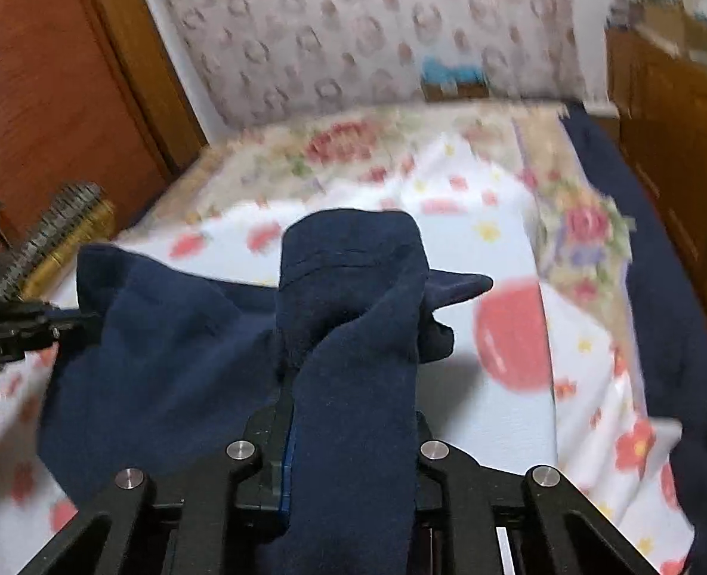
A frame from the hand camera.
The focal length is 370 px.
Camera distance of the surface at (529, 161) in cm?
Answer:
Roughly 88.0 centimeters
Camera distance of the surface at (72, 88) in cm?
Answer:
Roughly 81.3 centimeters
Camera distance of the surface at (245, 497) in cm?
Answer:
Roughly 6.8 centimeters
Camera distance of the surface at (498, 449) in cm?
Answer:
Roughly 20.4 centimeters
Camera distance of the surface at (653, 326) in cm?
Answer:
Roughly 47.3 centimeters
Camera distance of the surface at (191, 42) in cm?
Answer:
Roughly 170.6 centimeters
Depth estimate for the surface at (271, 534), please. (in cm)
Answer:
Roughly 6.8 centimeters
